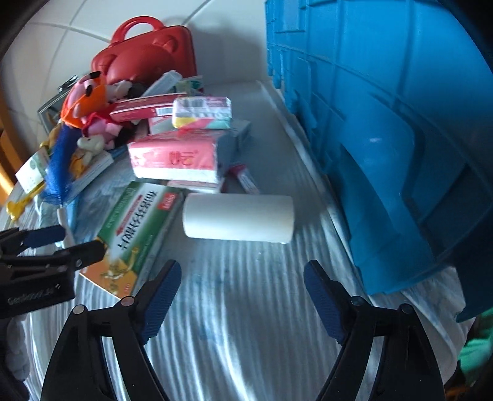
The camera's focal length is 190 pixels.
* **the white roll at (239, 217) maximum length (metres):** 0.098
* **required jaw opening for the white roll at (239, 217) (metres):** 0.042
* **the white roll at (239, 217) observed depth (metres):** 0.163
